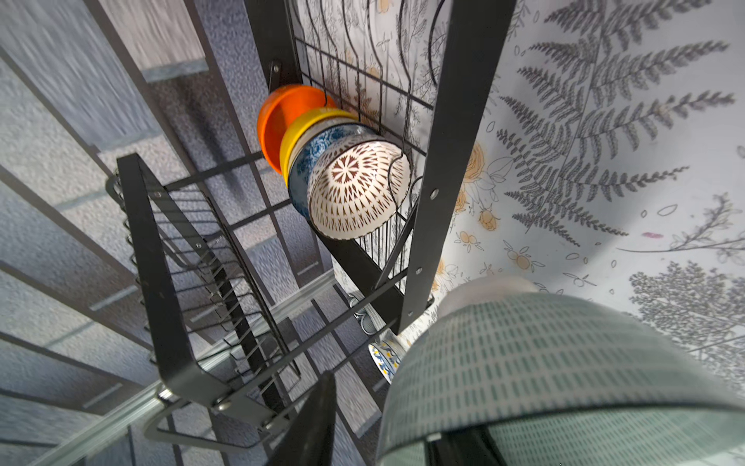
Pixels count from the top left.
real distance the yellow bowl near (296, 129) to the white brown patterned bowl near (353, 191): 3.5 in
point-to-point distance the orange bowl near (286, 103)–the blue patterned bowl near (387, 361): 22.0 in
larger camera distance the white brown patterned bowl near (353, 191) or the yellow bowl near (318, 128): the white brown patterned bowl
